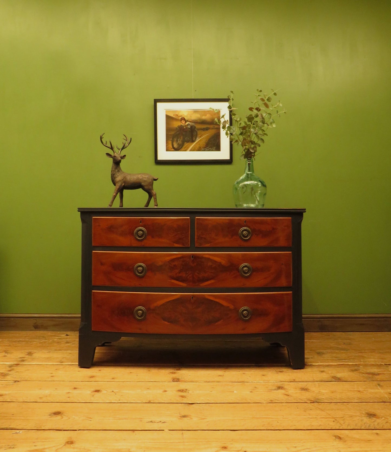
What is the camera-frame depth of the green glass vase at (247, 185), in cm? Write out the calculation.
Opposite edges: (249, 158), (249, 207)
Physical size parallel to the image plane ≈ 29.7 cm
Size in the image = 207 - 158 = 49 px
Focal length ≈ 340 px
Distance = focal length × physical size / size in the image = 340 × 29.7 / 49 = 206.1 cm
